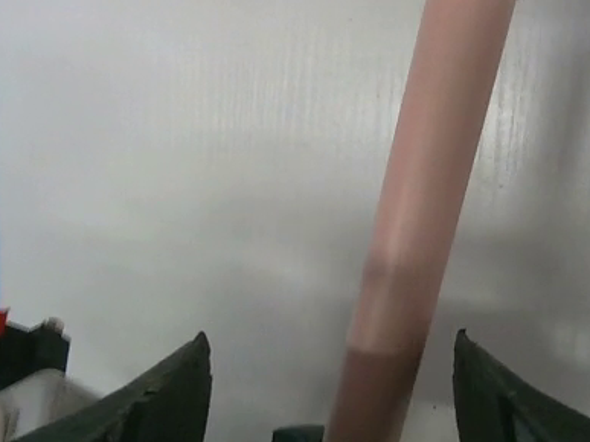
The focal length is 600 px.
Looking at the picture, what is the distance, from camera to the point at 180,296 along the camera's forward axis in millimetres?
274

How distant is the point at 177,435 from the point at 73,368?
9.98 inches

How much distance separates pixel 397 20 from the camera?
0.192 m

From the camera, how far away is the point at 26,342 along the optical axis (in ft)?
0.419

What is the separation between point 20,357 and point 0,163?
0.863 feet

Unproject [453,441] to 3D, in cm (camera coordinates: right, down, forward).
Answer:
(5.4, 7.5, 19.4)

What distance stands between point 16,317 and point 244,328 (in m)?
0.189

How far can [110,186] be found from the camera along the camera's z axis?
0.971 feet

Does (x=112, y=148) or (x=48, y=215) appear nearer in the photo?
(x=112, y=148)

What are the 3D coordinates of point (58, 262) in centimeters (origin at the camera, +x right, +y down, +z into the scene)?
(-12.6, 2.3, 33.3)

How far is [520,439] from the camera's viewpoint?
0.266ft

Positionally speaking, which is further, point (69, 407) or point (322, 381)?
point (322, 381)

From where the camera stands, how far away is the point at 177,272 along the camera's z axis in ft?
0.896

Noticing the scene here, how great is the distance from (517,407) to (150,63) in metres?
0.222

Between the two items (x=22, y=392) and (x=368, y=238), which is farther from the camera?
(x=368, y=238)

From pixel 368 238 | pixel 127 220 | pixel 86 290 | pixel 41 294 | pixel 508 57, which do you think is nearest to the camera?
pixel 508 57

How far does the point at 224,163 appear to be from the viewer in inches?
9.71

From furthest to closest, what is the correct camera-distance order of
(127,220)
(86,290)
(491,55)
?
(86,290) > (127,220) > (491,55)

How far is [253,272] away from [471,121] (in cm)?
14.1

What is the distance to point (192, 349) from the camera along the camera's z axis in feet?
0.468

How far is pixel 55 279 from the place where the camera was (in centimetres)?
33.8

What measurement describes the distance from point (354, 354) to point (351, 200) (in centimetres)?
8.8

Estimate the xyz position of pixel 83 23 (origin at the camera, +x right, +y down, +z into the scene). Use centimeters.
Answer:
(-9.6, -9.0, 29.4)
